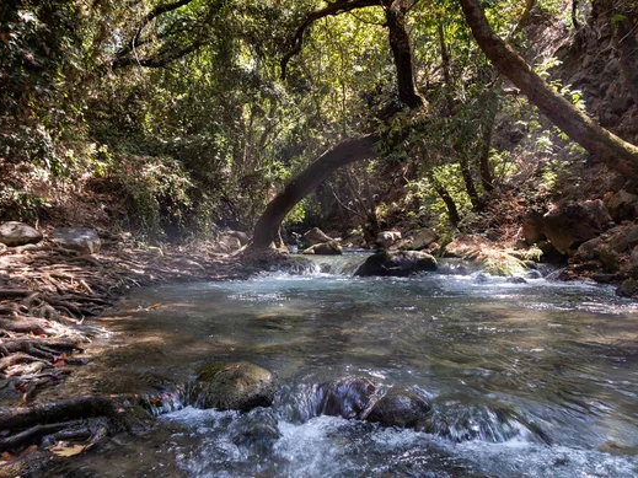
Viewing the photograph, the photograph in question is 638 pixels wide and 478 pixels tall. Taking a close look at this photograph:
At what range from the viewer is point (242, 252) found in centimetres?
1506

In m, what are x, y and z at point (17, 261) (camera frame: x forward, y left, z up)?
(7.32, 5.16, -0.38)

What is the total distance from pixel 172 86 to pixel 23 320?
11.3 metres

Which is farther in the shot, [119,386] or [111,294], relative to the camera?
[111,294]

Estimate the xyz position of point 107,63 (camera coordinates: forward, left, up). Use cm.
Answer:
(1005, 502, 419)

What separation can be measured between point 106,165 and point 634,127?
14.7 meters

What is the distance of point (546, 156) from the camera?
51.6ft

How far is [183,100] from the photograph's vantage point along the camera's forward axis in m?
14.5

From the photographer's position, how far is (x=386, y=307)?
784 cm

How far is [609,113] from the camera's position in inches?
521

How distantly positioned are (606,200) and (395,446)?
472 inches

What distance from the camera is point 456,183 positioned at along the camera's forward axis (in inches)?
599

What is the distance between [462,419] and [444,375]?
0.89 meters

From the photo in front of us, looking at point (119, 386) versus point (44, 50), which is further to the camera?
point (44, 50)

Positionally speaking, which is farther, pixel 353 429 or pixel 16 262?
pixel 16 262

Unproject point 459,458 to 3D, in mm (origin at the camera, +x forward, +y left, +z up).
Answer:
(2909, -1008, -1579)

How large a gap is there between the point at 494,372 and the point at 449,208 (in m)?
12.2

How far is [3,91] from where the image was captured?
21.3 feet

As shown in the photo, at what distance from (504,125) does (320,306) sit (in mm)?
14469

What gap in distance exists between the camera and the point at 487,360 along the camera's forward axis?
4.61m

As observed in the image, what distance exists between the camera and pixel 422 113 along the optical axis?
31.9 feet

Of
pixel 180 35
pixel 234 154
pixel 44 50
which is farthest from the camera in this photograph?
pixel 234 154

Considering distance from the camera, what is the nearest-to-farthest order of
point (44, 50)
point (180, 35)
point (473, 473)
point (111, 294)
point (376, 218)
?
1. point (473, 473)
2. point (44, 50)
3. point (111, 294)
4. point (180, 35)
5. point (376, 218)
